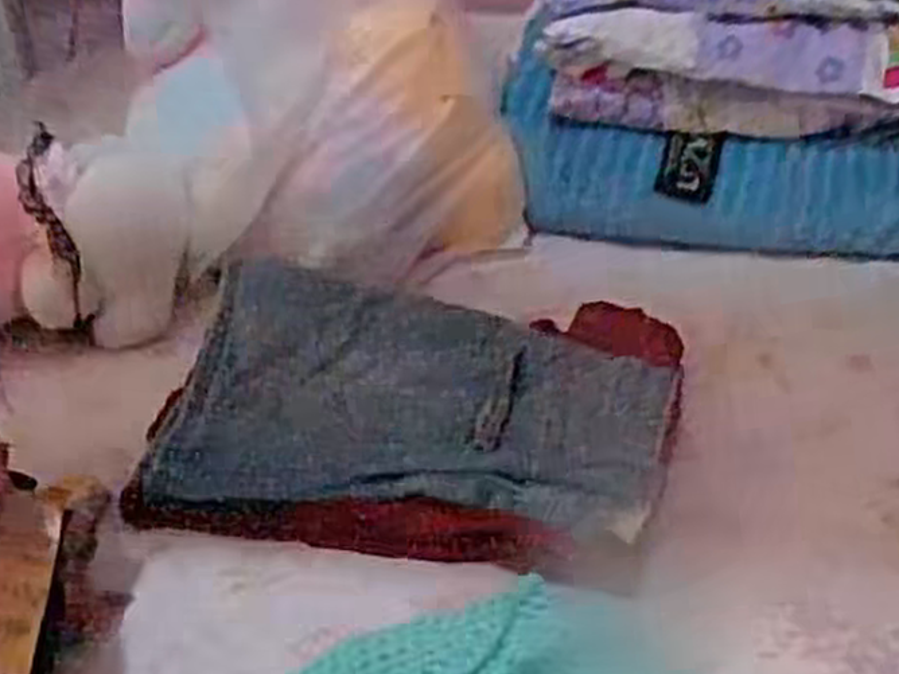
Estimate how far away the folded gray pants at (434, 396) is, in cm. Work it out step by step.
Endpoints: (160, 410), (668, 468)
Physical size ≈ 37.1 cm
Size in the image = √((668 - 160)² + (468 - 410)²) = 511 px
Focal length ≈ 1070 px
Distance = focal length × physical size / size in the image = 1070 × 37.1 / 511 = 77.7 cm
